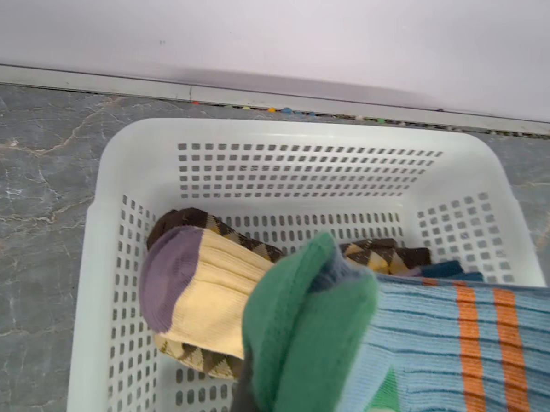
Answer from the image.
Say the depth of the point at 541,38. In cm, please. Roughly 34 centimetres.
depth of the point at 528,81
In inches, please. It's about 16 inches away.
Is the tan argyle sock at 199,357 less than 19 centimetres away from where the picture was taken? No
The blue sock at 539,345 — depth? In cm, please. Roughly 19 centimetres.
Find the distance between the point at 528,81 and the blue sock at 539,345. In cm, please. Roughly 37 centimetres.
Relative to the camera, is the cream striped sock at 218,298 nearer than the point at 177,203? Yes
